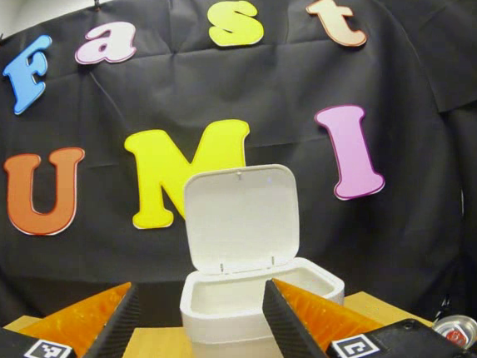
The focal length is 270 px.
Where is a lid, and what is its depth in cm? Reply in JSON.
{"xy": [240, 200], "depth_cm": 41.3}
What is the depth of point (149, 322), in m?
0.58
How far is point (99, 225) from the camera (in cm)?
66.0
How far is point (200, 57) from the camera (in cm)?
76.6
